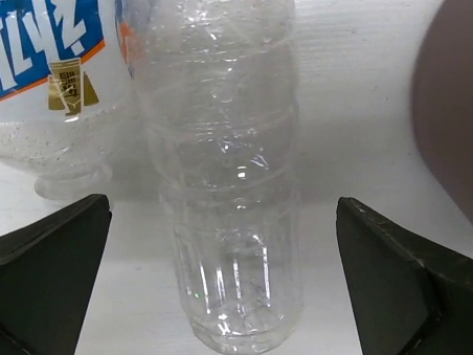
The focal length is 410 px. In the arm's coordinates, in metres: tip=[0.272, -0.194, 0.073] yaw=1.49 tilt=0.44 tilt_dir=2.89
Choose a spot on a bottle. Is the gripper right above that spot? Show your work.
Bottle: pixel (216, 76)
Spot straight below the gripper: (215, 137)
Gap right in the picture ~ 0.001 m
Gap up in the picture ~ 0.031 m
Picture right, in the arm's axes = (cos(yaw), sin(yaw)) = (cos(1.49), sin(1.49)) = (0.081, 0.997)
Picture up, in the arm's axes = (-sin(yaw), cos(yaw)) = (-0.997, 0.081)
Move = gap right * picture right + gap up * picture up = 0.001 * (0.081, 0.997) + 0.031 * (-0.997, 0.081) = (-0.031, 0.004) m
New position = tip + move = (0.272, -0.194) + (-0.031, 0.004) = (0.241, -0.190) m
Distance to move = sqrt((-0.031)**2 + 0.004**2) = 0.031 m
Lined up (within 0.02 m)? 0.031 >= 0.02, so no
